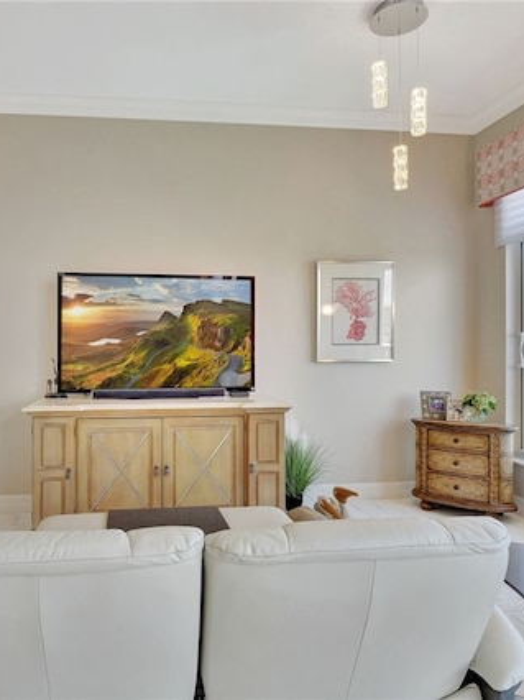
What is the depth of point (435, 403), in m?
3.57
